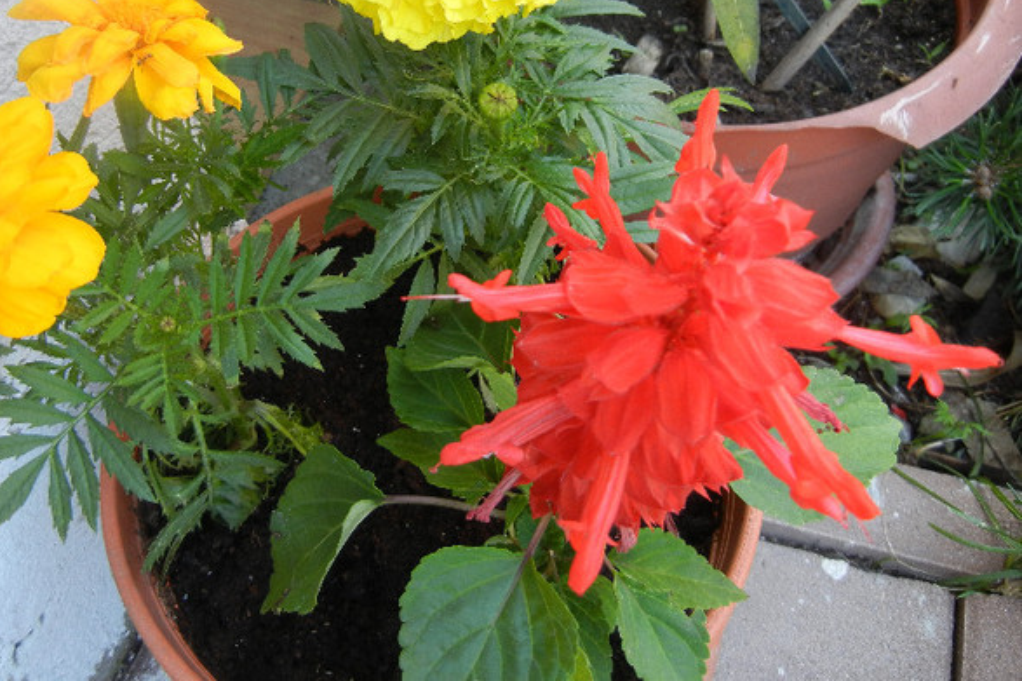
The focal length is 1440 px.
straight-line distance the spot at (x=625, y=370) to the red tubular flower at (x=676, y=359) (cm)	1.2
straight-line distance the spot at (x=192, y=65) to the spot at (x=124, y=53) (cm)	1.8
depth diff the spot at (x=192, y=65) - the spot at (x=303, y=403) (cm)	-13.9
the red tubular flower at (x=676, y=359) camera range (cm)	32.0
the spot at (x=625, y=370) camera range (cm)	31.7
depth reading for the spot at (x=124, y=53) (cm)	37.5
